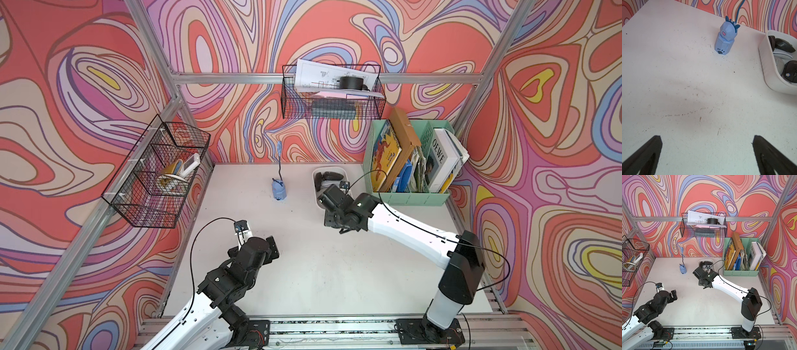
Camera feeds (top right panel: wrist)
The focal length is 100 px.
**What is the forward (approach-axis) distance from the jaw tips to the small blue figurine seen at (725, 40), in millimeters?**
294 mm more.

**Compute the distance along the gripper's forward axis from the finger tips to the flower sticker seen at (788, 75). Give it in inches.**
Something like 10.1 in.

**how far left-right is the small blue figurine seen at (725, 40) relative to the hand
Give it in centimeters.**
6.3 cm to the right or so.

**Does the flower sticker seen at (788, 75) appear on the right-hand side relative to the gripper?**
Yes

